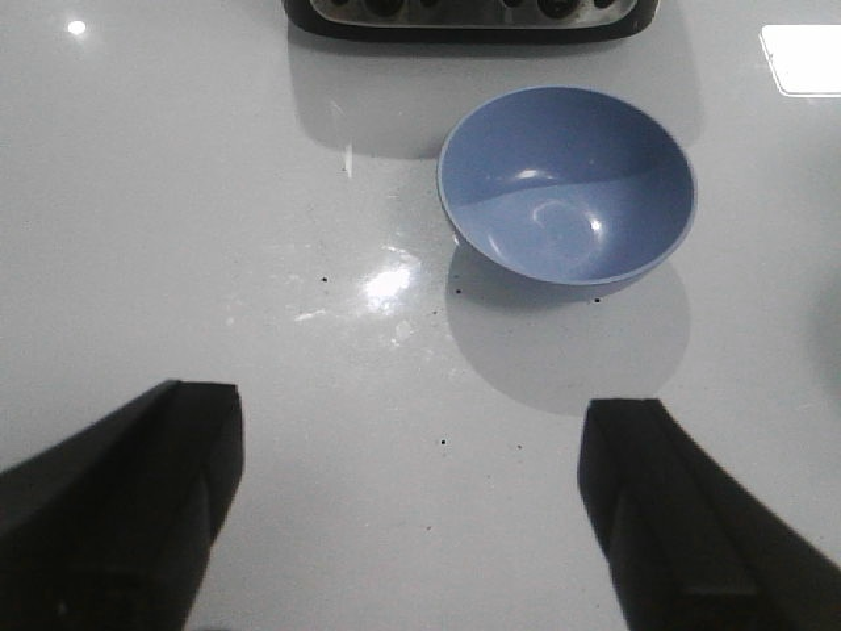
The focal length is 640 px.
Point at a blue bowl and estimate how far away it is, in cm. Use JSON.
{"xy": [565, 184], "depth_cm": 40.1}
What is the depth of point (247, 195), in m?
0.409
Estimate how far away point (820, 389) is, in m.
0.337
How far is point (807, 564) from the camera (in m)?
0.072
